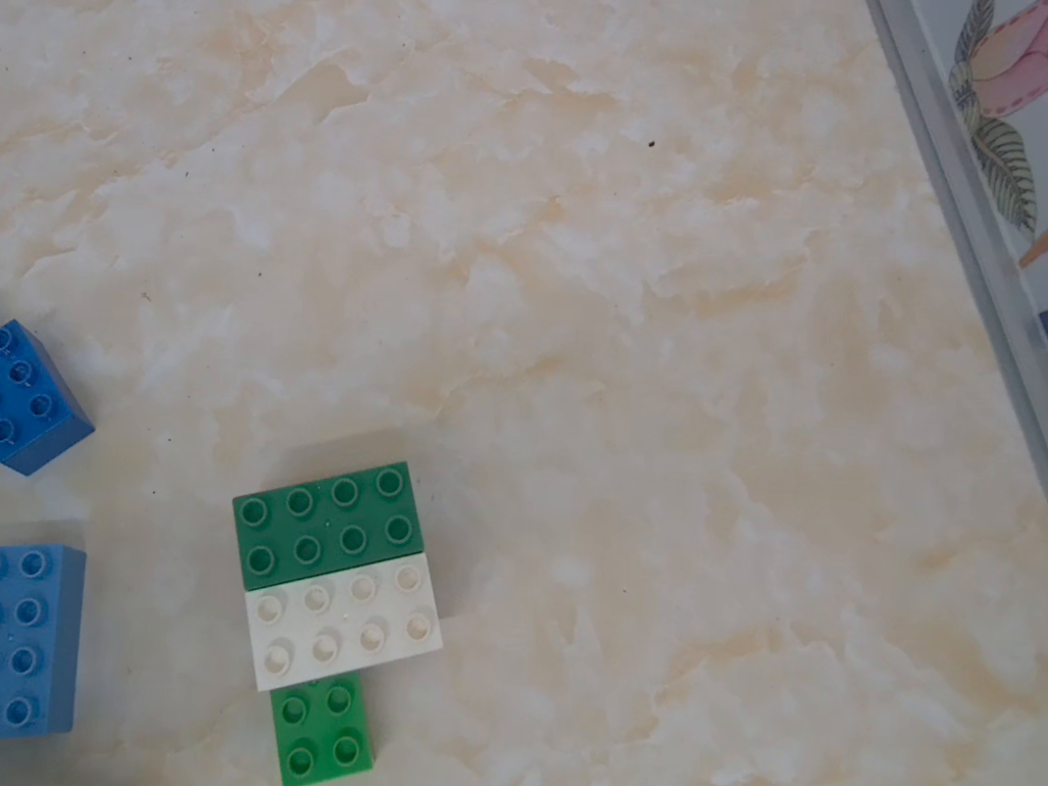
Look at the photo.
Vertical direction of the dark blue brick seen at (26, 408) from the green lego brick seen at (318, 528) in the frame: up
Carrying the dark blue brick seen at (26, 408) to the white lego brick seen at (359, 618) means a horizontal move to the right in the frame.
Which way the dark blue brick seen at (26, 408) moves to reach the green lego brick seen at (318, 528), left or right in the image: right.
The answer for where the dark blue brick seen at (26, 408) is vertically in the image relative to the white lego brick seen at (359, 618) is up.
